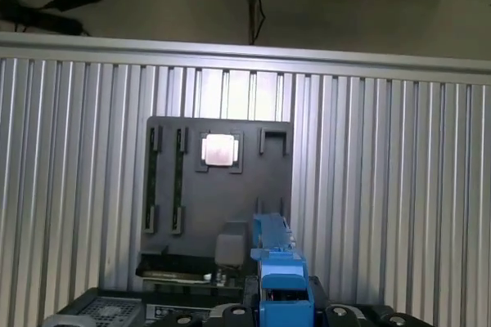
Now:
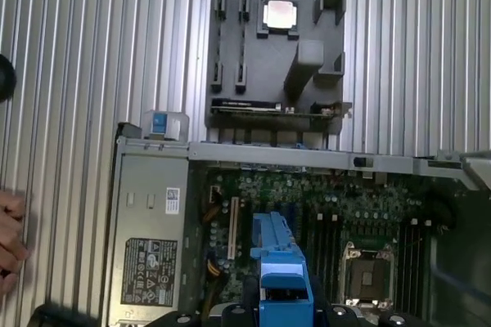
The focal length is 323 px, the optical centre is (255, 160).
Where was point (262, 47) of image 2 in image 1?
[201, 182]
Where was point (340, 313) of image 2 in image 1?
on the gripper
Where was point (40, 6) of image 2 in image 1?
out of view
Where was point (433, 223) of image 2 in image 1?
out of view
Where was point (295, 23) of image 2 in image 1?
[236, 159]
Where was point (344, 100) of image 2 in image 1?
[293, 238]
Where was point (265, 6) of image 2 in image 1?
[204, 141]
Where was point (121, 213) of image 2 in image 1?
out of view
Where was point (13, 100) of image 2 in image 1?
out of view
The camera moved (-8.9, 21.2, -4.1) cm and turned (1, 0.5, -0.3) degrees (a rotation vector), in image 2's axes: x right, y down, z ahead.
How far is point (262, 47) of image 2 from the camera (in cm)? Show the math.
Match in image 1: (201, 182)
Lens distortion: small
Corrected for the turn = (201, 182) rotated by (-1, -0.5, 0.3) degrees = (198, 187)
Disparity in y = 187 − 47 = 140 px
Pixels from centre = 187 − 160 = 27 px
Depth = (focal length × move down − pixels from centre × move ahead) ÷ disparity = (323 × 21.2 − 27 × (-4.1)) ÷ 140 = (6847.6 − (-110.7)) ÷ 140 = 6958.3 ÷ 140 = 49.7 cm
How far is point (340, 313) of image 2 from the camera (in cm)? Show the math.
Match in image 1: it moves with the camera, so can't triangulate
Depth by eye ≈ 9.7 cm
